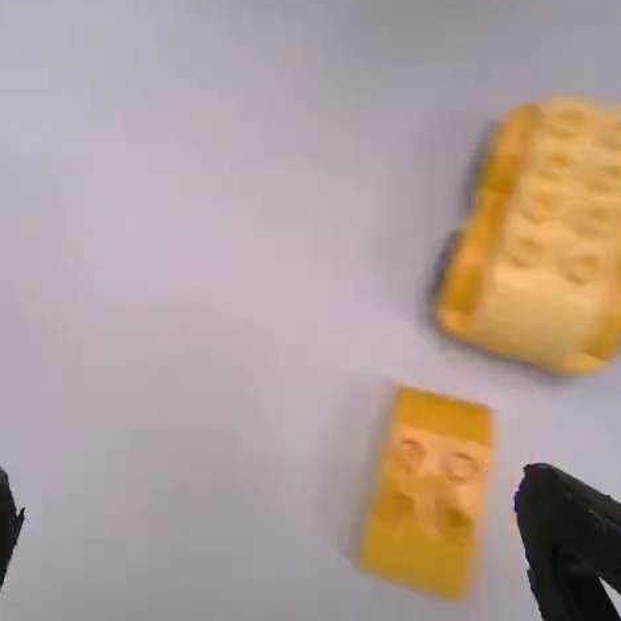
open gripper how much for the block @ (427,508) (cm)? 3.2 cm
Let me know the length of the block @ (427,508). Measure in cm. 5.8 cm
